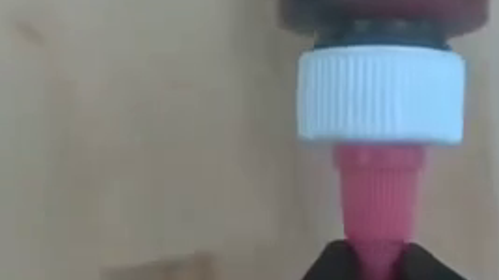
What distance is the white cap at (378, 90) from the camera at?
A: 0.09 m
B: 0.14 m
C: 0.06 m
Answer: A
